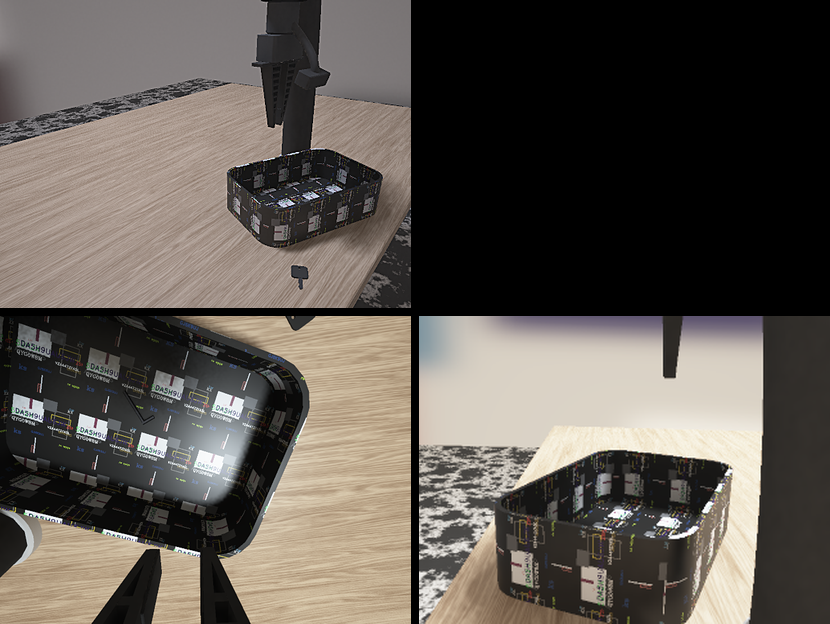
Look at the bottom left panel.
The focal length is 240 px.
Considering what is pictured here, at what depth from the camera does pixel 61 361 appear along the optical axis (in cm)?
24.9

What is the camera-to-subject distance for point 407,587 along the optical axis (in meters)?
0.37

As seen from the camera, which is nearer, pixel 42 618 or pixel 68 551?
pixel 68 551

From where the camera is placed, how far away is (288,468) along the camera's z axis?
299mm

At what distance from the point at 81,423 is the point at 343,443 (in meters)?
0.31

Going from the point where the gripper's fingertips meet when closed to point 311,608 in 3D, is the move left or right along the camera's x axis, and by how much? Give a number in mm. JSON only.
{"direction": "right", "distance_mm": 178}

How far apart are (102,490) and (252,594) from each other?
0.26m

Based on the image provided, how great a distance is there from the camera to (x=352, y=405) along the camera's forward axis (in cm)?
27.8

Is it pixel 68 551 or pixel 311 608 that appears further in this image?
pixel 311 608

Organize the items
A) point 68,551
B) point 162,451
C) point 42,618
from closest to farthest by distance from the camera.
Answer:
point 162,451
point 68,551
point 42,618

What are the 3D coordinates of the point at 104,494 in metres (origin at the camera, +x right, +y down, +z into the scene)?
(-0.119, 0.029, 0.282)

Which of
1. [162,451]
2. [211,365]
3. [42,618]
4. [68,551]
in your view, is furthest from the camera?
[42,618]

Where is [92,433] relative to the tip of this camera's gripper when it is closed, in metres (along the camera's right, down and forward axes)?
(-0.118, -0.082, 0.168)

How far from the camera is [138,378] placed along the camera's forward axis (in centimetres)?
25.7

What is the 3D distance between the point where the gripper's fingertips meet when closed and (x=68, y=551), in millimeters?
290

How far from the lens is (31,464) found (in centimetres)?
28.2

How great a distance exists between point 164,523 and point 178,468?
0.07 metres

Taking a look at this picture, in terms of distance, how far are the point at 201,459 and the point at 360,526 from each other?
0.24 metres

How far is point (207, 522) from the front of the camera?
0.30 metres

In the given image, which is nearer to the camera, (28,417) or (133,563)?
(28,417)

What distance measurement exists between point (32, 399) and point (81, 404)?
51mm

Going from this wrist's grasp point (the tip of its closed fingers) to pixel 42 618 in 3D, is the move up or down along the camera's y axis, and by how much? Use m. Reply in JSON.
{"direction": "down", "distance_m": 0.184}

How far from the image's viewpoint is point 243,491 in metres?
0.29

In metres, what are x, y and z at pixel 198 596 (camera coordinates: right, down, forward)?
(-0.011, 0.190, 0.357)

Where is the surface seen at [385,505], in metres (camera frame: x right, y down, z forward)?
(0.243, 0.048, 0.321)

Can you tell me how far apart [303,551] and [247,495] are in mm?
143

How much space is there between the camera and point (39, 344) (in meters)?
0.24
